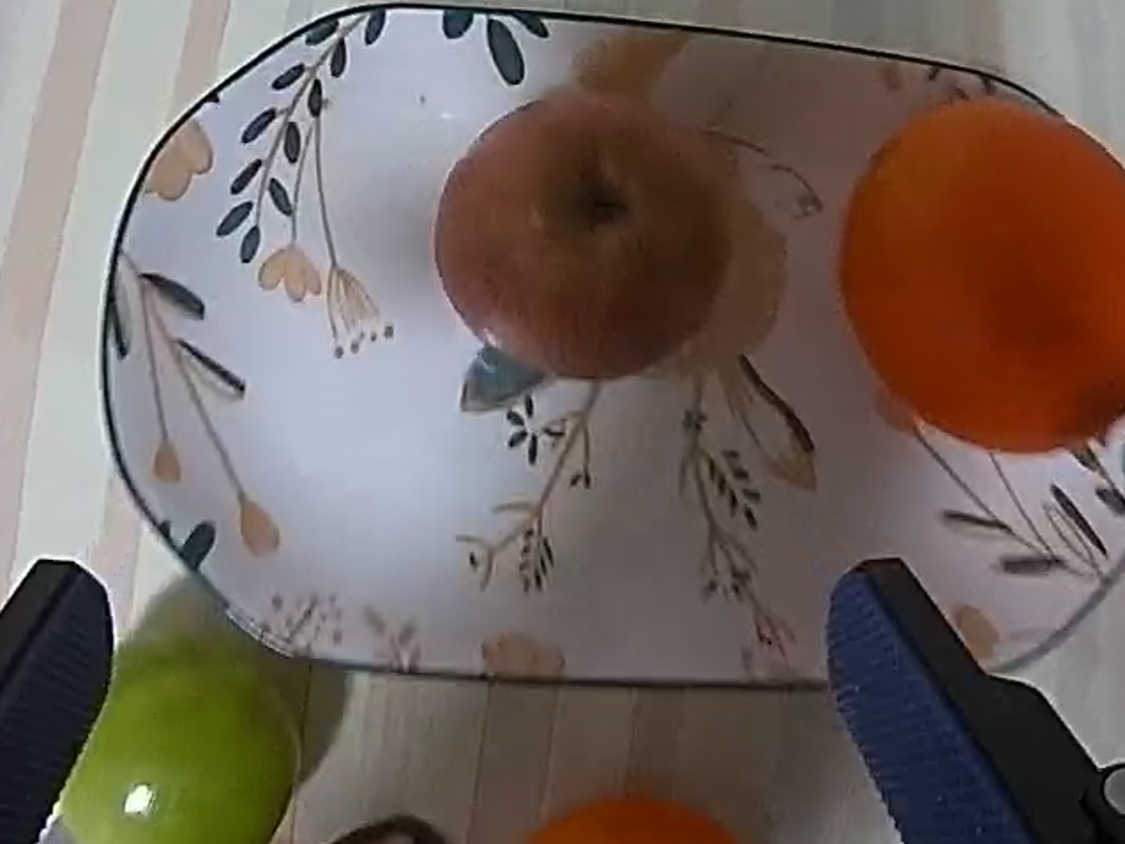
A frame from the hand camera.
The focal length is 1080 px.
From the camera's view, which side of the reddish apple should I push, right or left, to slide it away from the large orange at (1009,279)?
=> right
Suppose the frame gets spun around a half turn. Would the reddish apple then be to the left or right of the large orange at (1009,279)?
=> right
